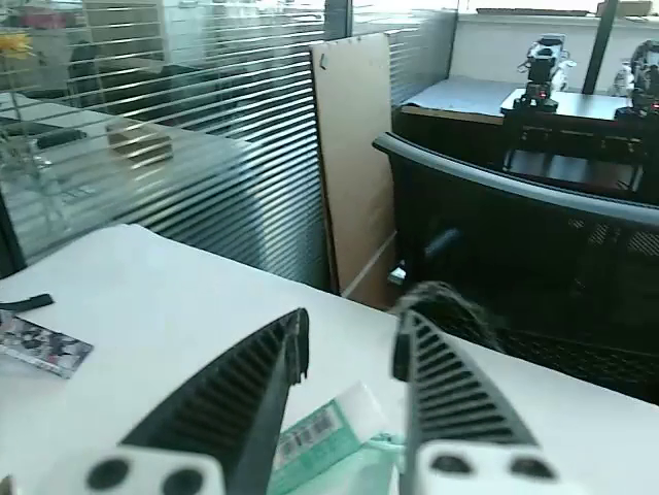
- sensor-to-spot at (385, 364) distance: 0.487 m
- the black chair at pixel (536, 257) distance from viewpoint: 0.530 m
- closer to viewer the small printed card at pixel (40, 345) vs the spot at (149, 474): the spot at (149, 474)
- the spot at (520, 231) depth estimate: 0.508 m
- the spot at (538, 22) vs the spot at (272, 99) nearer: the spot at (272, 99)
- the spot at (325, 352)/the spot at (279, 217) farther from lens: the spot at (279, 217)
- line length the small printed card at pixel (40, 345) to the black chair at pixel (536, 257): 0.543 m
